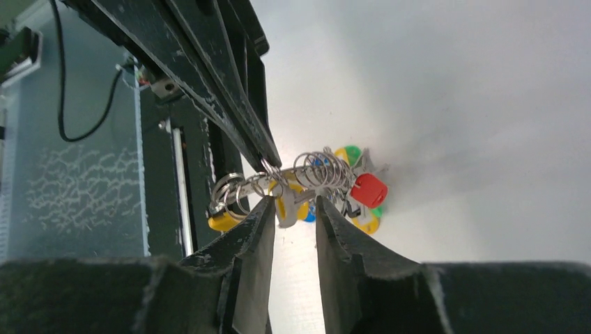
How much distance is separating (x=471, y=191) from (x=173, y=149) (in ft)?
1.179

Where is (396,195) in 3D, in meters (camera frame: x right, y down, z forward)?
(0.094, 0.027, 0.287)

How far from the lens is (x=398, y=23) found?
321mm

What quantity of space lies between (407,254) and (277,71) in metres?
0.257

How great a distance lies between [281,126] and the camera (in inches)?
13.98

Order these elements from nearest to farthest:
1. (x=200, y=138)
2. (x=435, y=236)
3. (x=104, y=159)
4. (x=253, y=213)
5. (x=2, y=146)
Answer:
(x=253, y=213) < (x=435, y=236) < (x=200, y=138) < (x=104, y=159) < (x=2, y=146)

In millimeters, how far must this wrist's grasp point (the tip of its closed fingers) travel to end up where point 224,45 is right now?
81

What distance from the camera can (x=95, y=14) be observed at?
0.449 feet

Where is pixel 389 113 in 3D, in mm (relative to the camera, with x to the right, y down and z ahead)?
(93, -55, 306)

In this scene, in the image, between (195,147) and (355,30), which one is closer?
(355,30)

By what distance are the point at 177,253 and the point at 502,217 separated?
352 millimetres

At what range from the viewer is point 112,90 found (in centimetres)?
49.1

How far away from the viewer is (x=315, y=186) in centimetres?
19.2

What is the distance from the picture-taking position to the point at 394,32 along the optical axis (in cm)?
32.0

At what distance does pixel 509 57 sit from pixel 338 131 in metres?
0.170

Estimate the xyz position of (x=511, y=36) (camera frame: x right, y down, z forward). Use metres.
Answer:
(0.197, -0.121, 0.273)

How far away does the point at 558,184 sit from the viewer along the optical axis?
0.238 metres

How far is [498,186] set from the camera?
25.4cm

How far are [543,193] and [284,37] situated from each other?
1.045 feet

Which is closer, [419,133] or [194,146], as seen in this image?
[419,133]

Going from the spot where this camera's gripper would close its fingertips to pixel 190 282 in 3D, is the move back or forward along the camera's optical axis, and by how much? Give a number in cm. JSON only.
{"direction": "back", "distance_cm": 11.0}

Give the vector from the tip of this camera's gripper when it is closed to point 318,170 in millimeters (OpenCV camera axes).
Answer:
(15, -15, 46)

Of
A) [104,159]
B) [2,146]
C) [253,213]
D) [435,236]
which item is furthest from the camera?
[2,146]

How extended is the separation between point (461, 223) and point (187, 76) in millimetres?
247

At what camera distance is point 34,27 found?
65.7 centimetres

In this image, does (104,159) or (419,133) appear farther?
(104,159)

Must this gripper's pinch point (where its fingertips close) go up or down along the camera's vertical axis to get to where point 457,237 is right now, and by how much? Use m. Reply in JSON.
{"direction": "down", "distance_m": 0.044}
